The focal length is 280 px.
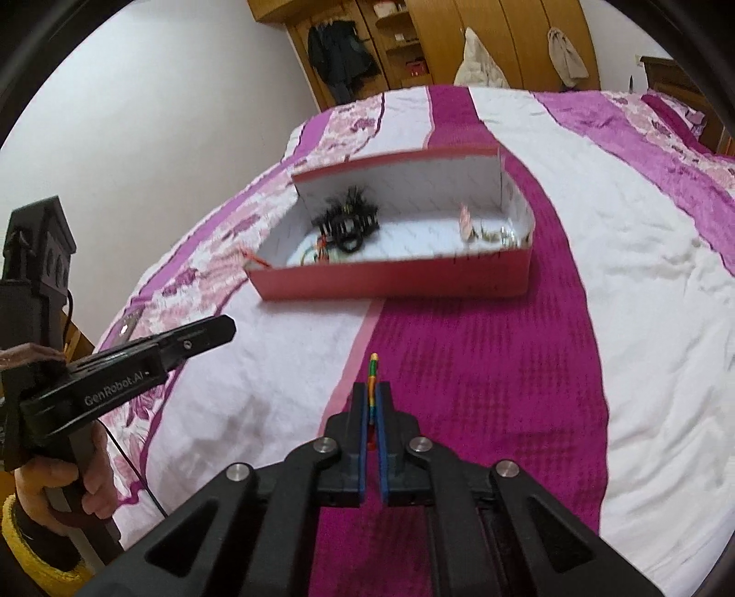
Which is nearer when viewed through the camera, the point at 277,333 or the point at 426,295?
the point at 426,295

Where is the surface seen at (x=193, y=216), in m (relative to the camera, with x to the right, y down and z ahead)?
(-1.154, -0.677, 1.520)

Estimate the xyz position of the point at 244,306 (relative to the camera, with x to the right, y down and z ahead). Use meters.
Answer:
(-0.144, -0.014, 0.307)

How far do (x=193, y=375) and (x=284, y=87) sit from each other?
10.029 ft

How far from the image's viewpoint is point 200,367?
259 millimetres

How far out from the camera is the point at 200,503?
0.163ft

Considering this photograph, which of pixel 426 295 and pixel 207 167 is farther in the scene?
pixel 207 167

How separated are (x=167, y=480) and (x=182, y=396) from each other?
93 millimetres

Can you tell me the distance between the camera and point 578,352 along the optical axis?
0.156 meters

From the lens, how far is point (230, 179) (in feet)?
5.735

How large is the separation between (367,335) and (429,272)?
0.071 meters

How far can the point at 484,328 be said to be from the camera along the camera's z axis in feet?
0.652

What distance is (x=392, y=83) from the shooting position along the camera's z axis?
217.7 cm

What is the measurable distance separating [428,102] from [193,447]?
4.212 ft

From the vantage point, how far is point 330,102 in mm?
2534

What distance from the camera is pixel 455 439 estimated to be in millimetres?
150

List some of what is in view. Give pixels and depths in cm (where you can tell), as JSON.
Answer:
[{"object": "box", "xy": [395, 280], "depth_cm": 23.1}, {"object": "rainbow-coloured cord bracelet", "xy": [373, 368]}]

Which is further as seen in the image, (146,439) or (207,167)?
(207,167)
